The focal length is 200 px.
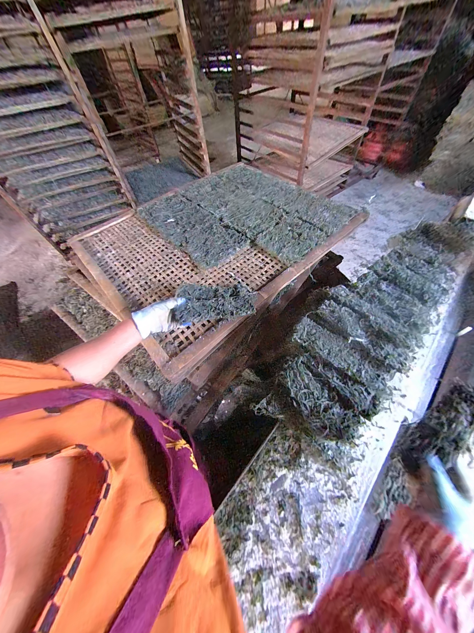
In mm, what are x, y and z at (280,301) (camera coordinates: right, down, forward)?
(167, -55, 769)

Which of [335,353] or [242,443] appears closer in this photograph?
[335,353]

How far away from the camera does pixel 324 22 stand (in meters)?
1.250

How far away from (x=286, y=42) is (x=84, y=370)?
286.8 cm

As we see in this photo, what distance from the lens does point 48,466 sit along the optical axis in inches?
7.29

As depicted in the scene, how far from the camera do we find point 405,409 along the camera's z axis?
0.507m

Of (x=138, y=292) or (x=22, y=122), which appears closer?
(x=138, y=292)

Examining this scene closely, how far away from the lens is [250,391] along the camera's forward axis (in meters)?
0.615

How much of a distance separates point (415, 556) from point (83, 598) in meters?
0.364

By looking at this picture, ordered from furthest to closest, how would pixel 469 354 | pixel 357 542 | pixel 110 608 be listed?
pixel 469 354 > pixel 357 542 > pixel 110 608

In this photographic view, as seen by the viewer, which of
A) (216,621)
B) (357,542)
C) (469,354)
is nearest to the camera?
(216,621)

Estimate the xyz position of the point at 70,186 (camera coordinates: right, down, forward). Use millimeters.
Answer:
(-1522, -1186, 1851)

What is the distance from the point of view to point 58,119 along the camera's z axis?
61.80 inches

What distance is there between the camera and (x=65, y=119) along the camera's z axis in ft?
5.193

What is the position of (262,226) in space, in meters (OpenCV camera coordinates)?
(0.099, -0.356, 0.801)

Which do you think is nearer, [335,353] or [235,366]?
[335,353]

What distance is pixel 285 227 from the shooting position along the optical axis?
790 mm

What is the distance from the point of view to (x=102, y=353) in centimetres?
42.9

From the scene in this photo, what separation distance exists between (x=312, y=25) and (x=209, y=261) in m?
2.313

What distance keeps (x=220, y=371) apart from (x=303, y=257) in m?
0.473

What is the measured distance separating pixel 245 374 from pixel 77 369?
0.422 meters

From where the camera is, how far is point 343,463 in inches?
17.50

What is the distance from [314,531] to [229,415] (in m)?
0.288
